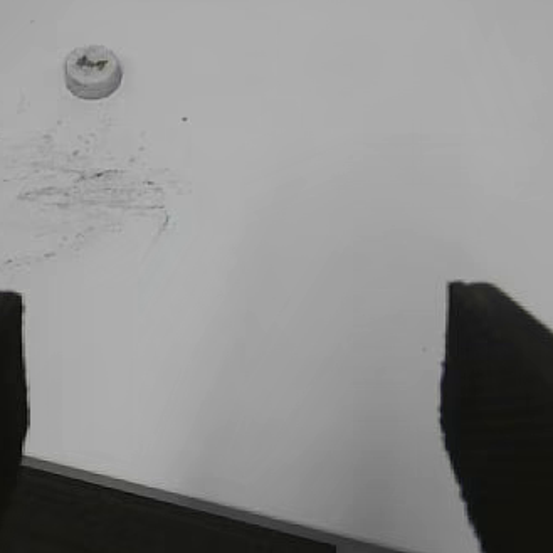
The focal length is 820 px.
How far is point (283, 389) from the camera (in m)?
0.364
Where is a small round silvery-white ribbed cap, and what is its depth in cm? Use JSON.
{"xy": [94, 69], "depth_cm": 44.6}
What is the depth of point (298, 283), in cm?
39.4
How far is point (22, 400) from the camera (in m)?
0.115
